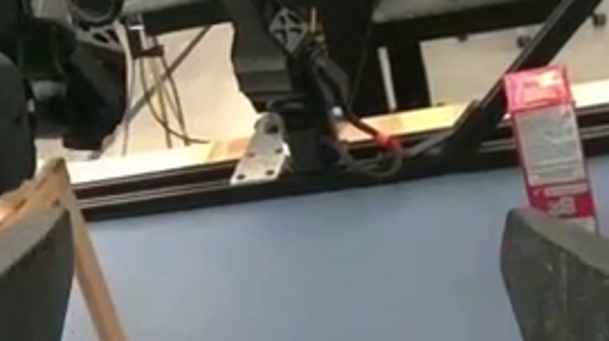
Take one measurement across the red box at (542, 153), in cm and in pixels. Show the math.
Actual size ≈ 3.9 cm
Edge pixels: (521, 158), (580, 146)
Apparent size = √((580 − 521)² + (158 − 146)²) = 60 px
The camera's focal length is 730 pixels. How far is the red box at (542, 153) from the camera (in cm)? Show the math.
Depth = focal length × actual size ÷ apparent size = 730 × 3.9 ÷ 60 = 47.5 cm
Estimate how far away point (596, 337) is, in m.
0.083
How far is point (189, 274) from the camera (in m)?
0.637
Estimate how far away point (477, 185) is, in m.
0.659
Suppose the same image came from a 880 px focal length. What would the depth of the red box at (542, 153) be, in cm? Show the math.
Depth = focal length × actual size ÷ apparent size = 880 × 3.9 ÷ 60 = 57.2 cm
